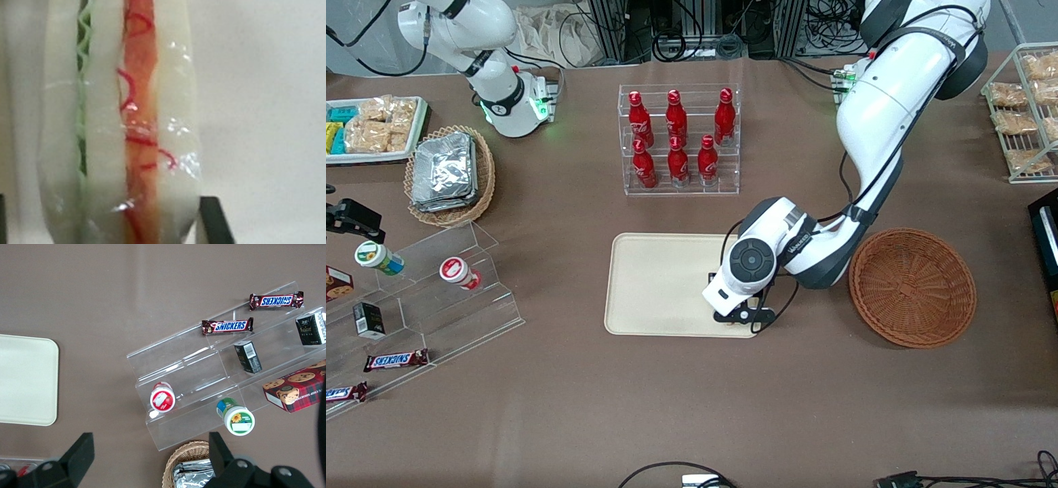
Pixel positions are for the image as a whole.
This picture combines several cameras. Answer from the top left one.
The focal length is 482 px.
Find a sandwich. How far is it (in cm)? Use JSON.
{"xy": [117, 152], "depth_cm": 14.0}
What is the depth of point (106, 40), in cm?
15.3
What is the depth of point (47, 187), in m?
0.14
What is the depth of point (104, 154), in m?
0.14
